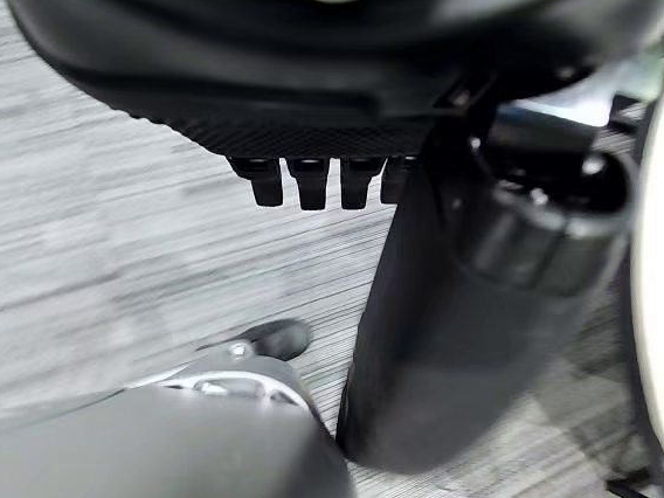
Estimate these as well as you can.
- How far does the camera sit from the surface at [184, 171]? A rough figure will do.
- Roughly 62 cm from the viewpoint.
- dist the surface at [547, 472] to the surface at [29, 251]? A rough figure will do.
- Best guess: 98 cm.
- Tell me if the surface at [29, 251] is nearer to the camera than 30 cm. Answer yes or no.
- No
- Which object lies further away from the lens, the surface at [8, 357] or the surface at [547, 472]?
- The surface at [547, 472] is more distant.
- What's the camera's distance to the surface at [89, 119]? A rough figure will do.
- The camera is 61 cm from the surface at [89, 119].
